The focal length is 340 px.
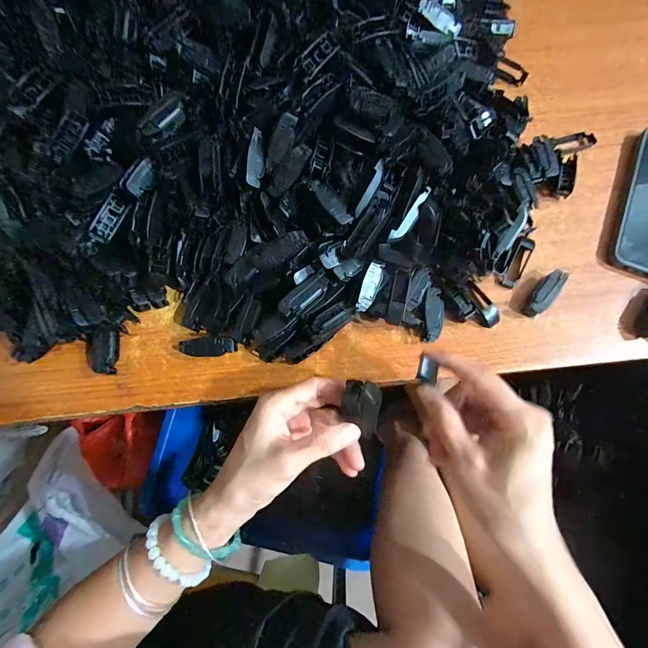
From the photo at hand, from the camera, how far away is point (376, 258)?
292 mm

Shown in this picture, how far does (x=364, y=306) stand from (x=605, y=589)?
0.694 meters

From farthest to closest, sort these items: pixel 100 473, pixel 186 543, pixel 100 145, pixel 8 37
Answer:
pixel 100 473 → pixel 8 37 → pixel 100 145 → pixel 186 543

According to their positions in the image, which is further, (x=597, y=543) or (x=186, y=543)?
(x=597, y=543)

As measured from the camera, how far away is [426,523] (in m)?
0.327

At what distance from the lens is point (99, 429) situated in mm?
740

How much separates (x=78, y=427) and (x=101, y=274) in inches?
24.96

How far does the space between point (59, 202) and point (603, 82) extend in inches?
22.70

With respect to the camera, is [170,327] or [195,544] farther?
[170,327]

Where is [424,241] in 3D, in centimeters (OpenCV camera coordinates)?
(8.6, -7.0, 28.9)

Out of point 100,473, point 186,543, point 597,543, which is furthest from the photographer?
point 100,473

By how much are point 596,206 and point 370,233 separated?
251mm

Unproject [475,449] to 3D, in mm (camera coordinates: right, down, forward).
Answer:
(93, 77, 207)

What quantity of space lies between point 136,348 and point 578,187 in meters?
0.471

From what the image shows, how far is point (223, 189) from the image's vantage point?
0.282 meters

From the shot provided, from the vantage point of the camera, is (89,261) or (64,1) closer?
(89,261)

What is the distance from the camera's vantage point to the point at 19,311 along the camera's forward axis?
0.298 m

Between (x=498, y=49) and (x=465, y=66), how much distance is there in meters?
0.050

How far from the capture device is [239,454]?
0.784 ft

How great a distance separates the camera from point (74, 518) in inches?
27.51

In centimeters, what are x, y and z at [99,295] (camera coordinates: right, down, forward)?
(-19.5, -2.5, 29.3)

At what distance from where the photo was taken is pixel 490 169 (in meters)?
0.310

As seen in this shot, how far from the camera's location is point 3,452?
0.794 meters
